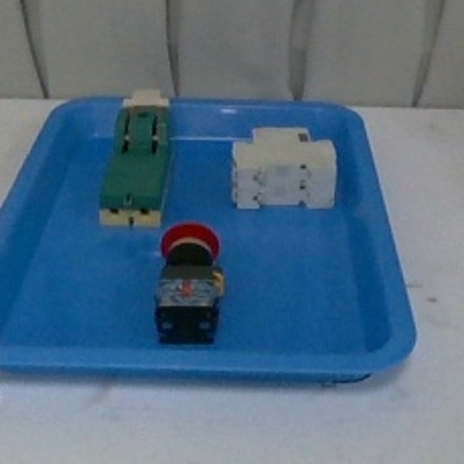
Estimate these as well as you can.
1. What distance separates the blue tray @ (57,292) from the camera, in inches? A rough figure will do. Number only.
21
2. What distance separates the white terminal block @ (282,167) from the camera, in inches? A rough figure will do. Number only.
23
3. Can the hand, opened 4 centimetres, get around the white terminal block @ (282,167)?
nope
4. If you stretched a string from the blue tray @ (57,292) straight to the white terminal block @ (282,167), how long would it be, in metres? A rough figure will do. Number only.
0.19
